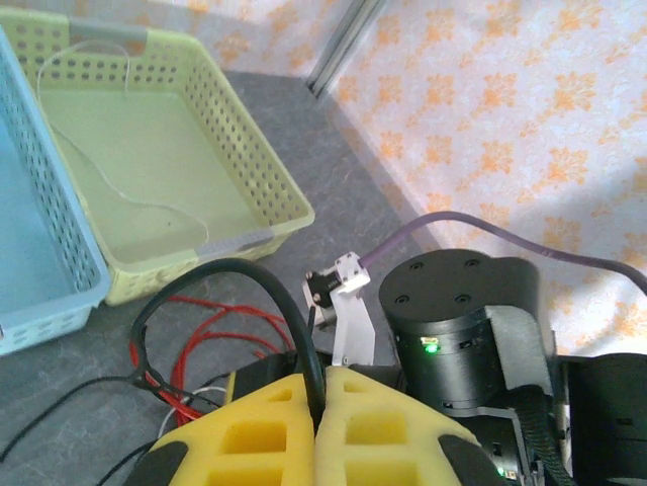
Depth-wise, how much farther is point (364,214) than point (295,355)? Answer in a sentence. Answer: With point (295,355) set to zero depth, point (364,214) sits at 13.9 inches.
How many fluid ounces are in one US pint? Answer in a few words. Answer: 16 fluid ounces
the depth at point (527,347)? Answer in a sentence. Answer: The camera depth at point (527,347) is 6.2 inches.
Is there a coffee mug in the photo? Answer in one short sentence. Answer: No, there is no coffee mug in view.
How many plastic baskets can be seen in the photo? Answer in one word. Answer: Two
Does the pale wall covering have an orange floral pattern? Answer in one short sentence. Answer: Yes, it has orange flowers on it.
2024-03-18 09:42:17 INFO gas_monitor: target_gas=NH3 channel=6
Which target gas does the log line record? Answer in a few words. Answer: NH3
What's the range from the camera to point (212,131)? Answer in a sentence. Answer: Point (212,131) has a depth from the camera of 19.9 inches.
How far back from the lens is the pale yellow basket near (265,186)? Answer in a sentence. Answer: From the viewpoint of this photo, the pale yellow basket near (265,186) is 18.0 inches away.
